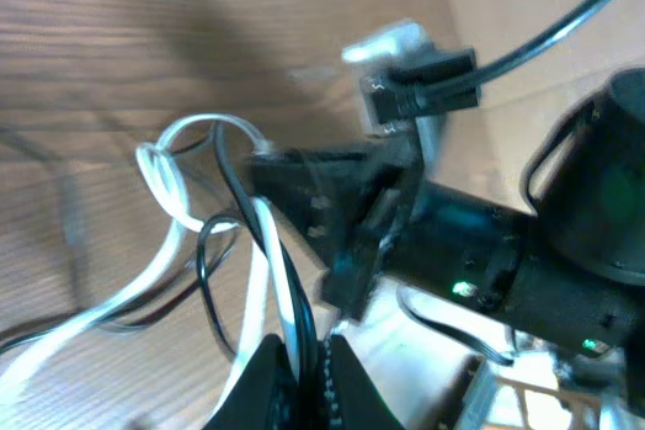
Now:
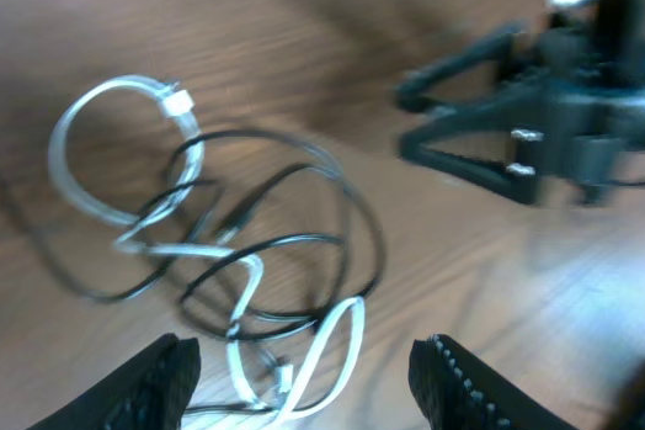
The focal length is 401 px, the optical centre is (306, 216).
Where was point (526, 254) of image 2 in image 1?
hidden
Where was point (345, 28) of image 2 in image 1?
[208, 42]
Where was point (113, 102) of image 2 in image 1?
out of view
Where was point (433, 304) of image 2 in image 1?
hidden
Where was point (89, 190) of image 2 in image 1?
out of view
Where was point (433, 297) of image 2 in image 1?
hidden
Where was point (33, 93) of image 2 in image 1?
out of view
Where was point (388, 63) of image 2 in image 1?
[251, 93]
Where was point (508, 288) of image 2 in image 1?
hidden
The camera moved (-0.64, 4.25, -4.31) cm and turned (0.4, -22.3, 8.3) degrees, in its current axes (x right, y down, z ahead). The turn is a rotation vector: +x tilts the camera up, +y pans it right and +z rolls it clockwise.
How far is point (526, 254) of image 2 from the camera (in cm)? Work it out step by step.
Match in image 1: hidden, so can't triangulate
Estimated depth ≈ 39.9 cm
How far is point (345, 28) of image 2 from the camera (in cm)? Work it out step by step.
Match in image 1: (208, 42)
Lens distortion: small
Corrected for the turn = (208, 42) rotated by (-0.4, 22.3, -8.3) degrees = (343, 55)
Disparity in y = 55 − 28 = 27 px
Pixels from centre = 55 − 216 = -161 px
Depth = (focal length × move down − pixels from centre × move ahead) ÷ disparity = (401 × 4.25 − (-161) × (-4.31)) ÷ 27 = (1704.25 − 693.91) ÷ 27 = 1010.34 ÷ 27 = 37.4 cm
